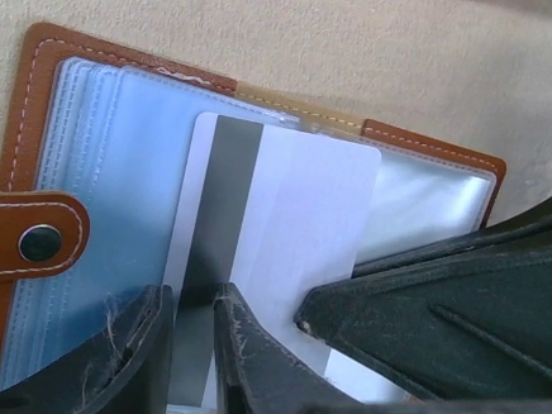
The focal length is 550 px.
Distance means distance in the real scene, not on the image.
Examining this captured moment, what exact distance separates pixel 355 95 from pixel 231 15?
0.05 meters

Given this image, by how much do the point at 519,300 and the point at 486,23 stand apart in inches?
4.34

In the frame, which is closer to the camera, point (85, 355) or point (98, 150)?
point (85, 355)

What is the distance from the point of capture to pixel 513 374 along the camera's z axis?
15.3 centimetres

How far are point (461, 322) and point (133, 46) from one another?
113 mm

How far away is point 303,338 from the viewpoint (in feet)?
0.54

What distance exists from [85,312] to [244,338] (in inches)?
2.34

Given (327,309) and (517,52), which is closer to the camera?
(327,309)

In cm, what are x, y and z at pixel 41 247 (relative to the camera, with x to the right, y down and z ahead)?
(-5.3, 0.9, 11.9)

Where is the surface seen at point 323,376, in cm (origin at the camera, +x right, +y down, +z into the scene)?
(1.4, 5.3, 17.4)

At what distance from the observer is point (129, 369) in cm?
8.3

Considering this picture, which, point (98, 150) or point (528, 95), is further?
point (528, 95)

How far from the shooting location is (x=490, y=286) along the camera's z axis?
151 millimetres

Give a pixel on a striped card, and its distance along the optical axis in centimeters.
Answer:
[282,231], 15.6 centimeters

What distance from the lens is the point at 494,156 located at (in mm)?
231

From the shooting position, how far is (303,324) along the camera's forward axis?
159mm

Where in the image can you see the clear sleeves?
(104, 188)

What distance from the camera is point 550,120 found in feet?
0.81

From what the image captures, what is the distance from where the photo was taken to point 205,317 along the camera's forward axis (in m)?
0.15
